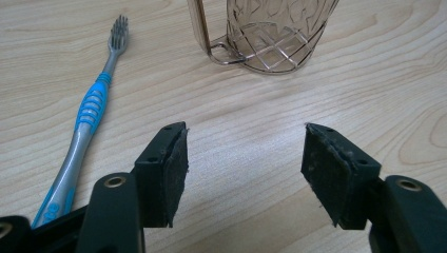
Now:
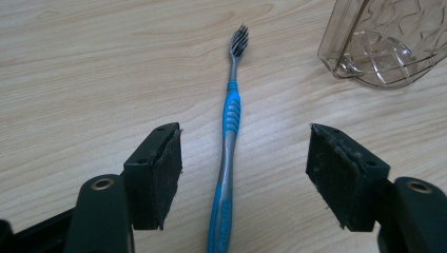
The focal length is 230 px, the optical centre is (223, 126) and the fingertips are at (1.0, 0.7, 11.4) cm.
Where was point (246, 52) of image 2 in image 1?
[131, 45]
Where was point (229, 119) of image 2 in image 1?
[85, 111]
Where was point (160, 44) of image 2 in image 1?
[35, 41]
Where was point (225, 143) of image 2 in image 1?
[74, 138]
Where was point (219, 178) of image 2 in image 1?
[57, 178]
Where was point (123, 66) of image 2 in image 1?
out of view
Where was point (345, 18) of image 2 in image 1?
out of view
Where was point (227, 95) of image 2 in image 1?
[91, 86]
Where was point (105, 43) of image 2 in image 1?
out of view
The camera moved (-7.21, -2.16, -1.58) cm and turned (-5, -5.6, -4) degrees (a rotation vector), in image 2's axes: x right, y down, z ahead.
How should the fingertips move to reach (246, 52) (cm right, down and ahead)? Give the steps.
Match in image 1: (131, 45)
Lens distortion: small
Without the rotation = (131, 45) rotated by (5, 5.6, 4) degrees = (160, 19)
Shift in x = 160 - 246 = -86 px
Pixels from centre = 160 - 223 = -63 px
Depth = (focal length × move right - pixels from centre × move ahead) / shift = (230 × (-7.21) - (-63) × (-1.58)) / (-86) = (-1658.3 - 99.54) / (-86) = -1757.84 / (-86) = 20.4 cm
Right of the camera = (x - centre x) × depth / focal length = (246 - 223) × 20.4 / 230 = 2.0 cm
Down from the camera = (y - centre y) × depth / focal length = (52 - 126) × 20.4 / 230 = -6.6 cm
From the fingertips = (right, down, depth) - fingertips = (2.0, -6.6, 20.4) - (1.0, 0.7, 11.4) = (1.0, -7.3, 9.0) cm
Would the fingertips close on that exact spot? no
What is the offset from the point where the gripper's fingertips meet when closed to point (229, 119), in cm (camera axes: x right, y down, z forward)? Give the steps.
Match in image 1: (85, 111)
Lens distortion: small
Without the rotation = (85, 111) rotated by (5, 5.6, 4) degrees = (115, 83)
Shift in x = 115 - 229 = -114 px
Pixels from centre = 115 - 223 = -108 px
Depth = (focal length × move right - pixels from centre × move ahead) / shift = (230 × (-7.21) - (-108) × (-1.58)) / (-114) = (-1658.3 - 170.64) / (-114) = -1828.94 / (-114) = 16.0 cm
Right of the camera = (x - centre x) × depth / focal length = (229 - 223) × 16.0 / 230 = 0.4 cm
Down from the camera = (y - centre y) × depth / focal length = (119 - 126) × 16.0 / 230 = -0.5 cm
From the fingertips = (right, down, depth) - fingertips = (0.4, -0.5, 16.0) - (1.0, 0.7, 11.4) = (-0.6, -1.2, 4.6) cm
Would the fingertips close on that exact spot? no
